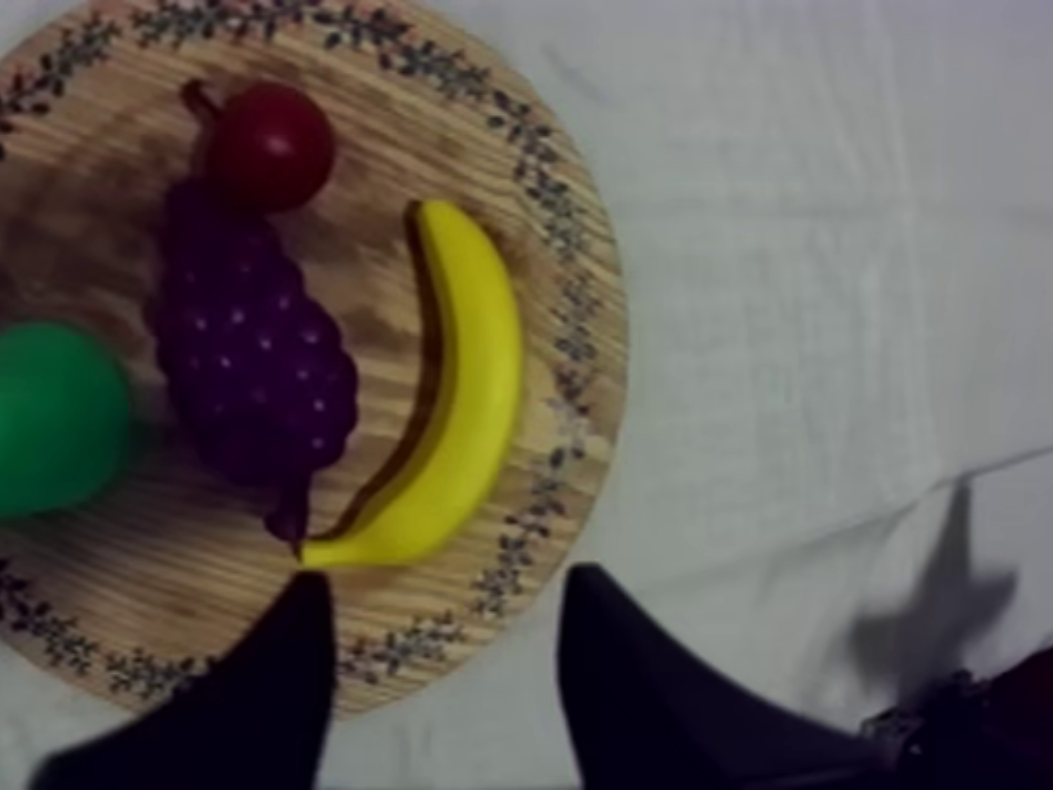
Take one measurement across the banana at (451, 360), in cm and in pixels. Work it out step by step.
Real size: about 13.5 cm
Endpoints: (383, 563), (492, 243)
Size in the image = sqrt((492 - 383)^2 + (563 - 243)^2) = 338 px
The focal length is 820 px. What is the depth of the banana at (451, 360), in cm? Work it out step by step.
Distance from the camera = focal length * real size / size in the image = 820 * 13.5 / 338 = 32.8 cm
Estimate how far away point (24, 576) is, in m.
0.305
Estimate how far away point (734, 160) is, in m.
0.377
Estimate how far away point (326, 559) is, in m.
0.329
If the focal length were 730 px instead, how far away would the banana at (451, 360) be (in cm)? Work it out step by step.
Distance from the camera = focal length * real size / size in the image = 730 * 13.5 / 338 = 29.2 cm
